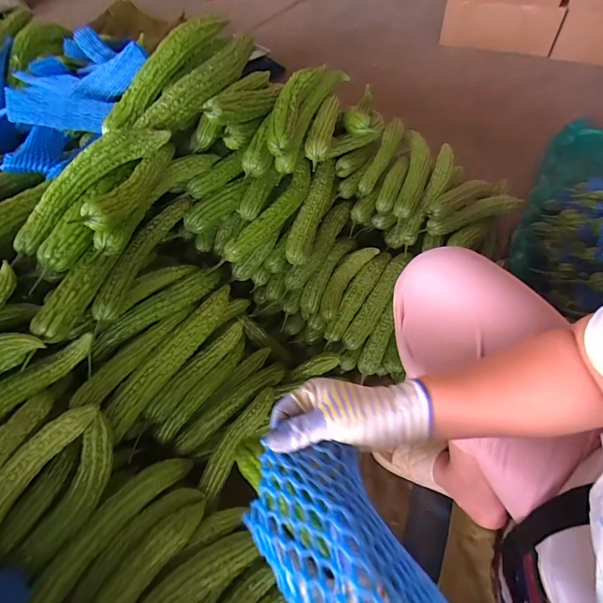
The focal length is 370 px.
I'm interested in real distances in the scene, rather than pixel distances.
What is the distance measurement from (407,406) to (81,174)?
0.545 meters

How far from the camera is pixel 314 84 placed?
698 millimetres

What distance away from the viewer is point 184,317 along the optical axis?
671 millimetres

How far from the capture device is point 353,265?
2.522ft

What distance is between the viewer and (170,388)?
609 millimetres

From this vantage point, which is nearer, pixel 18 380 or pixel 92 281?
pixel 18 380

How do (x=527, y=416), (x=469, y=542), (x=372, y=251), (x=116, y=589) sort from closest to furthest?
(x=527, y=416) → (x=116, y=589) → (x=469, y=542) → (x=372, y=251)

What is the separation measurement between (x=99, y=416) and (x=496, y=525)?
1.993 feet

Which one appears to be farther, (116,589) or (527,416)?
(116,589)

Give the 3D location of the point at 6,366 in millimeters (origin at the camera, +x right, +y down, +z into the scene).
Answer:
(-389, 85, 482)

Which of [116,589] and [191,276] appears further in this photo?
[191,276]

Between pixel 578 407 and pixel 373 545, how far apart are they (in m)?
0.215

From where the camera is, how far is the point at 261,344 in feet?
2.534

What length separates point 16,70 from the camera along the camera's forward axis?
76.4 cm

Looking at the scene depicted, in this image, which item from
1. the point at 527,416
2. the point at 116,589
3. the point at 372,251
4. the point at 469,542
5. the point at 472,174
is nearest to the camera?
the point at 527,416

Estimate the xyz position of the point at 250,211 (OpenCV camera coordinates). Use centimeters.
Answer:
(-9.4, -16.6, 67.3)

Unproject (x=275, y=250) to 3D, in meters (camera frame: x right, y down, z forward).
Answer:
(-0.051, -0.102, 0.731)

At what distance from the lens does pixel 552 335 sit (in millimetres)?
344

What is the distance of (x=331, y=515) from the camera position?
0.263 m

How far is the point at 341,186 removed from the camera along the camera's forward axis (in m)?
0.778

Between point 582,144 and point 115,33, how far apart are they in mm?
2176

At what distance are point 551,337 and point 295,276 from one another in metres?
0.460

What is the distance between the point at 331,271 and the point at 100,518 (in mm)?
566
